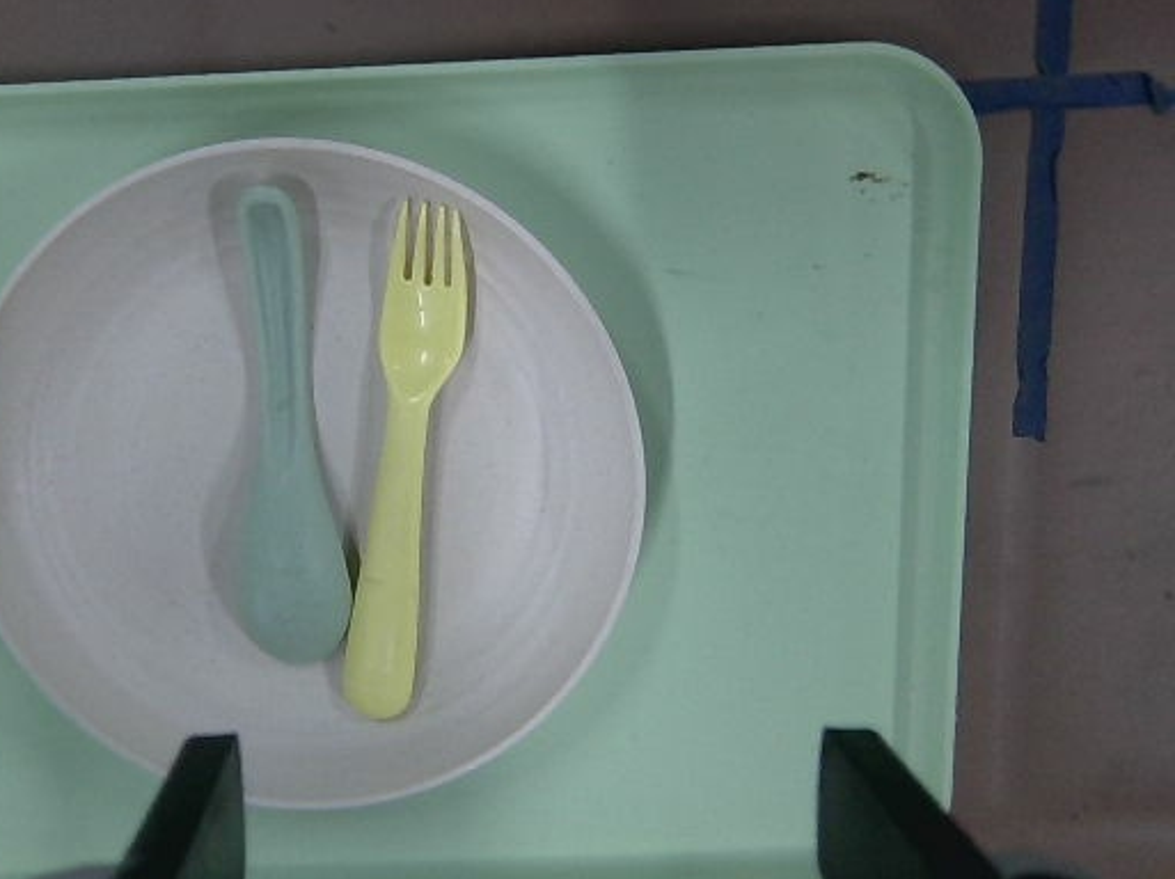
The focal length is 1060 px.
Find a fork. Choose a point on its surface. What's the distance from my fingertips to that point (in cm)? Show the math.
Where the fingertips would meet: at (526, 770), depth: about 16.0 cm
Fork: at (424, 305), depth: about 30.8 cm
Forward = object depth - fingertip depth = 30.8 - 16.0 = 14.8 cm
Right of the fingertips: about -1.8 cm
Down from the fingertips: about -8.2 cm
Straight-line distance = sqrt(forward^2 + right^2 + down^2) = sqrt(14.8^2 + (-1.8)^2 + (-8.2)^2) = 17.0 cm
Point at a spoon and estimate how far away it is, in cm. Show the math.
Location: (296, 580)
Edge pixels: (293, 206), (295, 662)
Size in the image = sqrt((295 - 293)^2 + (662 - 206)^2) = 456 px
Real size: about 14.1 cm
Distance from the camera = focal length * real size / size in the image = 1060 * 14.1 / 456 = 32.8 cm
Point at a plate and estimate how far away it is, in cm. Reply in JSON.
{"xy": [104, 424], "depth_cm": 32.1}
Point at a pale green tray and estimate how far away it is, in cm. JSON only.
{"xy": [759, 211], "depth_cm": 31.3}
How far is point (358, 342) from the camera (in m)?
0.318
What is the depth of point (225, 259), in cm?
31.2
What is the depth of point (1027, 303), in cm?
31.8
